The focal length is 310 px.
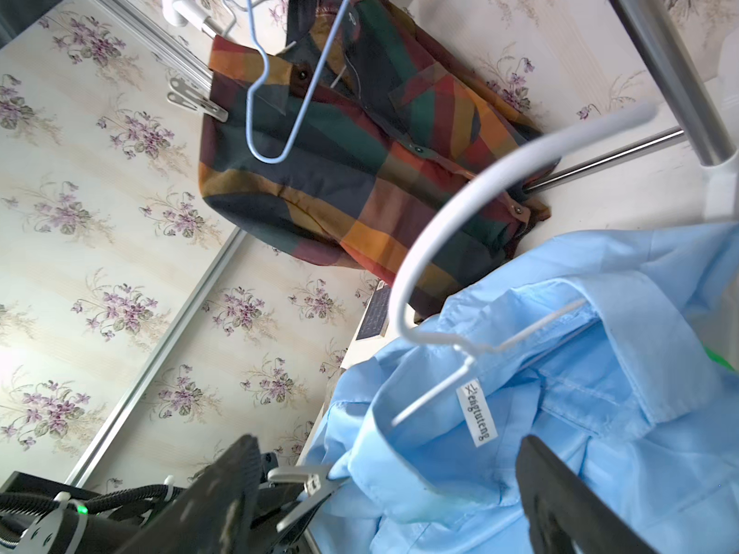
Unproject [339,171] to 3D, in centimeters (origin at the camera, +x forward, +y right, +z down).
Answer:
(36.5, -3.4, -11.4)

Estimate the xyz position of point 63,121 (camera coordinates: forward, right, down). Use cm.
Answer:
(70.5, -66.1, -31.3)

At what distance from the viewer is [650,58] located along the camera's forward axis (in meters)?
0.220

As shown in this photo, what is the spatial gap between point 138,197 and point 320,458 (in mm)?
771

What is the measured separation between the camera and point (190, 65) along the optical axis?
0.798 meters

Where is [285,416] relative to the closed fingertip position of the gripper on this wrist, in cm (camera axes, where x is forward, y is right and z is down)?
(74.3, -22.6, 29.6)

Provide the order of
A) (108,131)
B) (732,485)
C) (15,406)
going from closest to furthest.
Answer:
(732,485), (15,406), (108,131)

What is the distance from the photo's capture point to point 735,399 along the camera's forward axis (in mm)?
154

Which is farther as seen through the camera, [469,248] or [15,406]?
[15,406]

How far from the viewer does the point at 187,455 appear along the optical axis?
73.7 cm

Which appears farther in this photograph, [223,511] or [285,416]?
[285,416]

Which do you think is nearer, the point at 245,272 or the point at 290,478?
the point at 290,478

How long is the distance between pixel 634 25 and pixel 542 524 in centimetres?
30.0

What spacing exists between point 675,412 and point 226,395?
2.742 feet

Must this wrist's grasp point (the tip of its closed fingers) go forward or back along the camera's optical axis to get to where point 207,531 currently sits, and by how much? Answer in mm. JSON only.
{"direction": "back", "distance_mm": 26}

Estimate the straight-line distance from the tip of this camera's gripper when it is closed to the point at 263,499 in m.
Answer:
0.187

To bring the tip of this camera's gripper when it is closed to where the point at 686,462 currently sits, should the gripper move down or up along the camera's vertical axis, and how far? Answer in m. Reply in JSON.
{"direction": "down", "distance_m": 0.036}

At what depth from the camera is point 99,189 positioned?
72.2 centimetres

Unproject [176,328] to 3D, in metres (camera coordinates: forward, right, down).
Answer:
(0.731, -0.437, 0.109)

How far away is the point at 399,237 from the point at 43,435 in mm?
796

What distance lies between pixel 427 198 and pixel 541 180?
21.8 centimetres

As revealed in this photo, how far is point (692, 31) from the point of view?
14.59 inches

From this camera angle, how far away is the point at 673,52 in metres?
0.216

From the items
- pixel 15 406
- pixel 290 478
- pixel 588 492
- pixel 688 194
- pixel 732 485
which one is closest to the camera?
pixel 588 492

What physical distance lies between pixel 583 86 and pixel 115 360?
3.338ft

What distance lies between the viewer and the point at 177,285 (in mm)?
767

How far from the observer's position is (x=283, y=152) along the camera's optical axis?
12.58 inches
